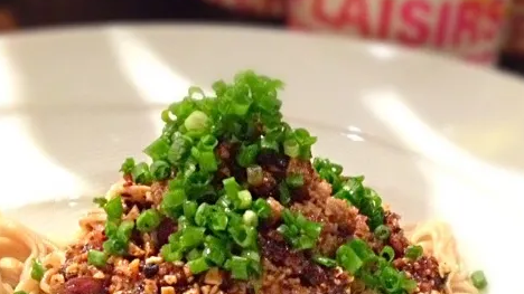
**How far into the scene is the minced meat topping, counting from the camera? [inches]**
14.4 inches

